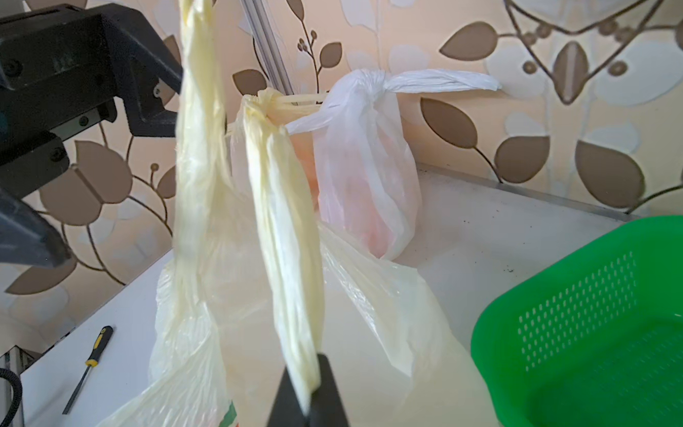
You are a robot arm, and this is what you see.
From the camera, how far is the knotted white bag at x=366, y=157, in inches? around 17.9 in
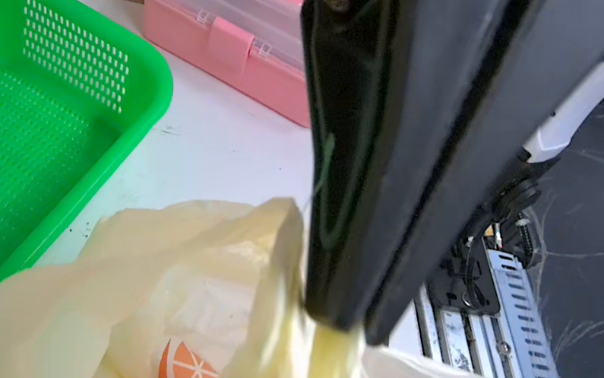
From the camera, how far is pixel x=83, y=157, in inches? around 19.3 in
